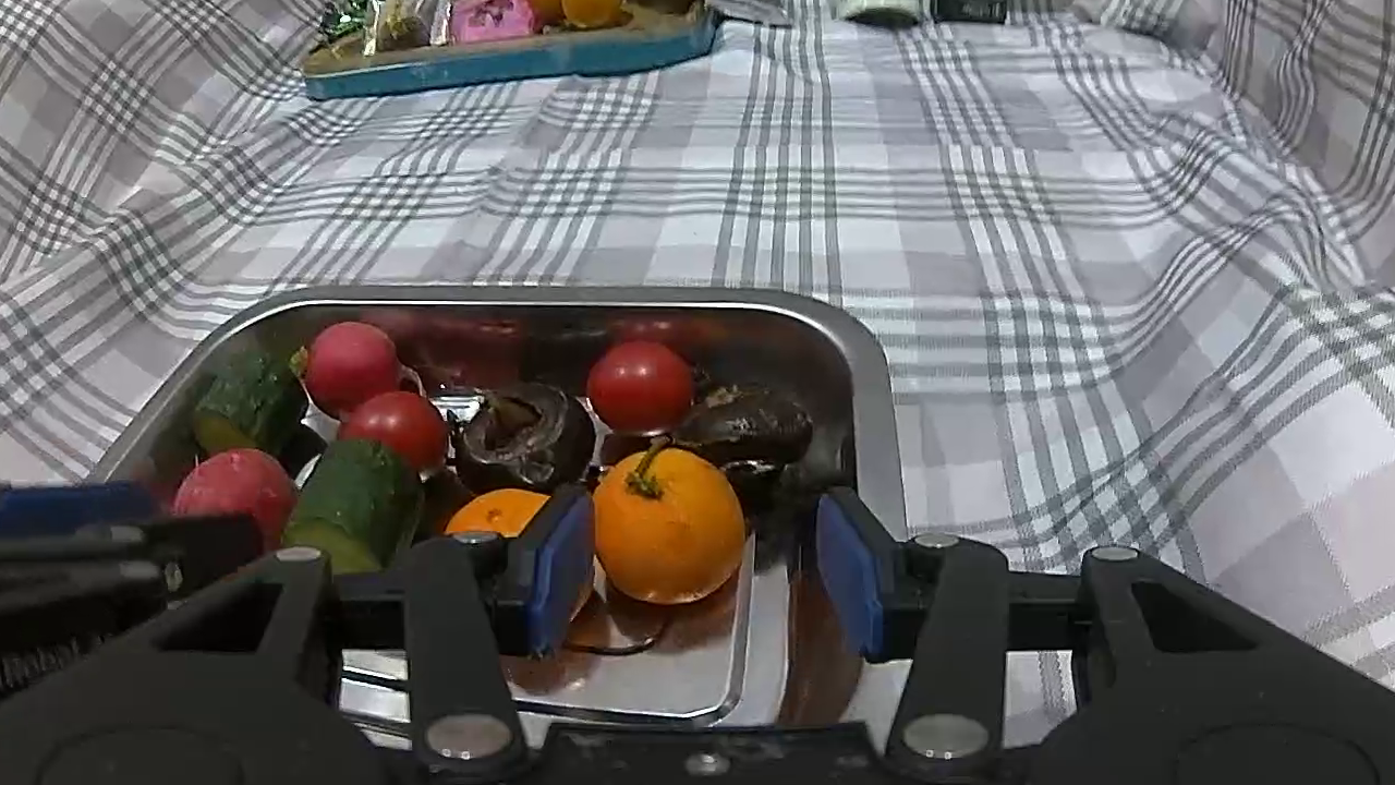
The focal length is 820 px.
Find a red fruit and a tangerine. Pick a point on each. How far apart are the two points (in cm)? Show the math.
Red fruit: pixel (639, 388), depth ≈ 25.7 cm
Tangerine: pixel (669, 521), depth ≈ 20.3 cm
Gap across the image ≈ 3.2 cm
Depth gap = 25.7 − 20.3 = 5.4 cm
Total distance = √(gap across the image² + depth gap²) = √(3.2² + 5.4²) = 6.3 cm
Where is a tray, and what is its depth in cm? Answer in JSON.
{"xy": [754, 649], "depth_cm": 20.3}
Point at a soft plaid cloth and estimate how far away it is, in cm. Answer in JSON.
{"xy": [1202, 265], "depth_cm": 24.6}
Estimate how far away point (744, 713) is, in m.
0.186
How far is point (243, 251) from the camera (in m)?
0.357
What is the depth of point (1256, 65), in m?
0.418
